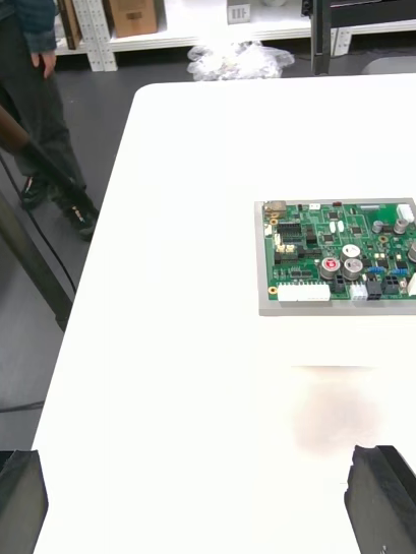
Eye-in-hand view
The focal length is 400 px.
**The surface at (159,27): more than 67 in from the lens or not? (yes/no)**
Yes.

**What's the as-the-crow-flies distance from the surface at (378,373) to the board at (350,256)?**
7.3 in.

**Give an estimate of the distance between the surface at (167,449) and the surface at (217,291).**
9.5 in.

**distance camera the surface at (378,373)**
20.4 in.

**Camera-to-board at (350,256) range?**
16.9 in.

